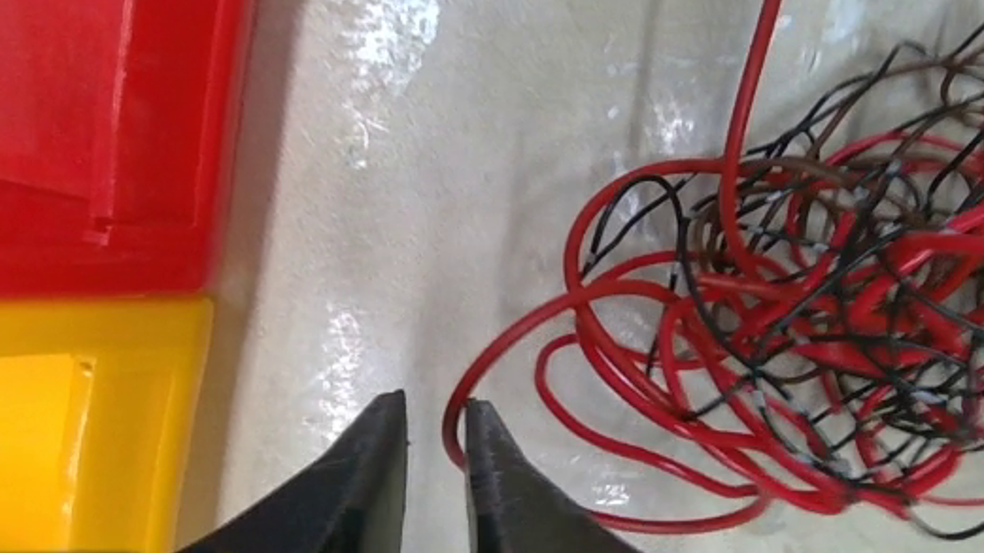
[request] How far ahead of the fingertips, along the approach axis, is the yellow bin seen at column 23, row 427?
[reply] 2.6 cm.
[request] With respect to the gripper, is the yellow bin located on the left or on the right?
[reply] Left.
